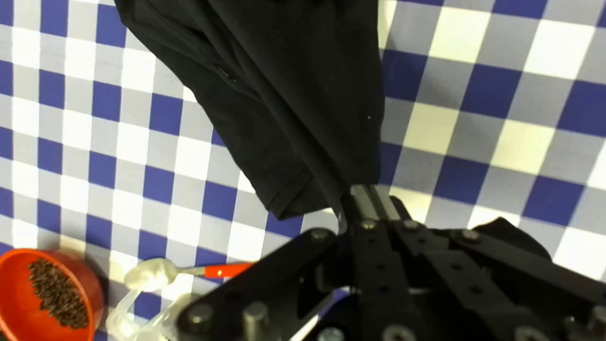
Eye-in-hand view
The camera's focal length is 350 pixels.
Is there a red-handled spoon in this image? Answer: yes
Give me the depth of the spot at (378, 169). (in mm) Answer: 332 millimeters
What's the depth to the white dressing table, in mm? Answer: I can't answer that: there isn't a white dressing table in the photo.
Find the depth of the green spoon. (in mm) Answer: I don't see the green spoon anywhere in the frame.
